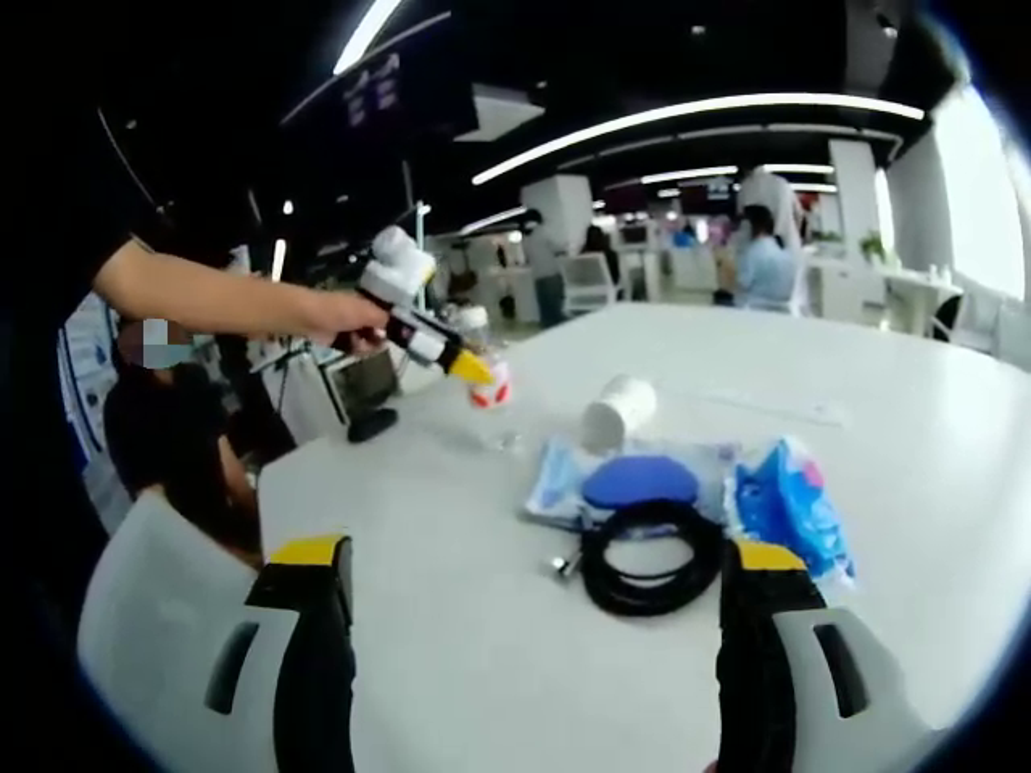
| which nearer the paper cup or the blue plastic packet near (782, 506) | The blue plastic packet. |
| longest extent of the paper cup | 0.10 meters. |
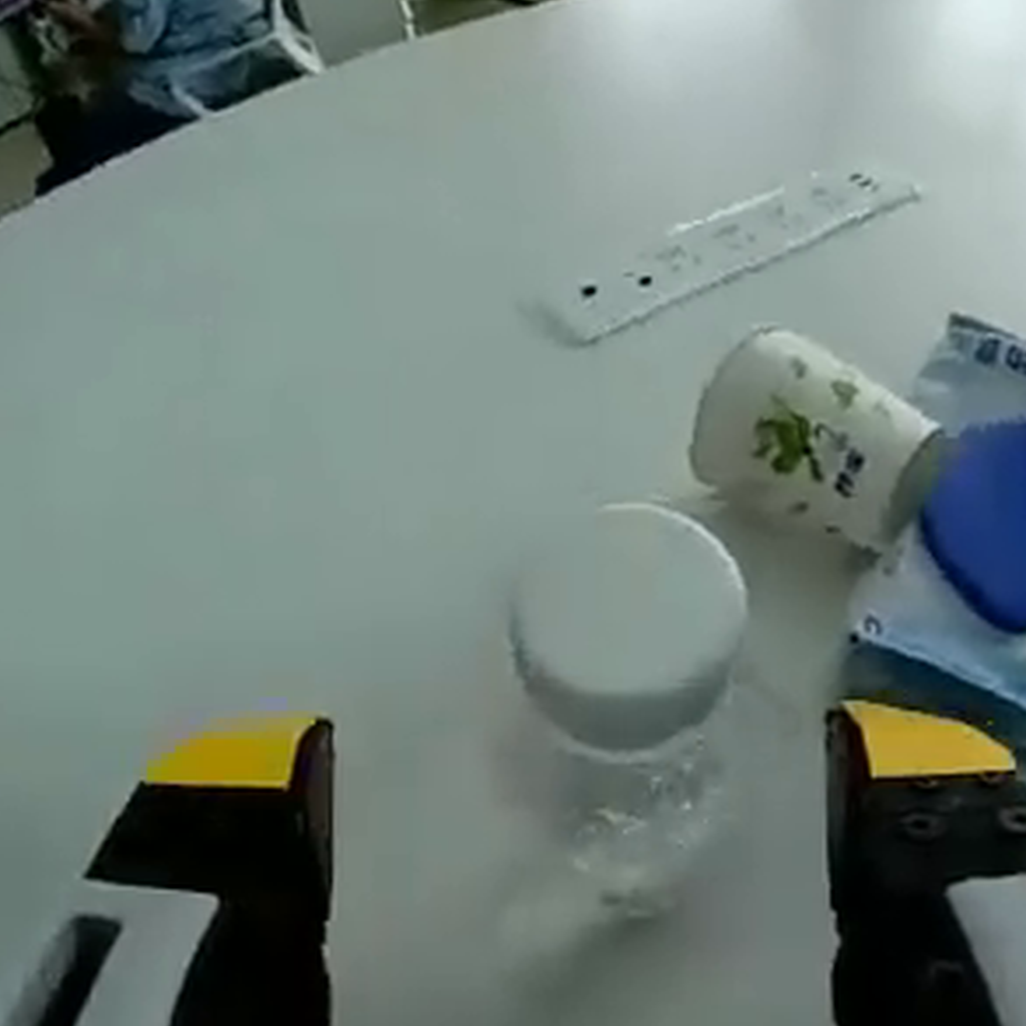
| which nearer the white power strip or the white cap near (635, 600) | The white cap. |
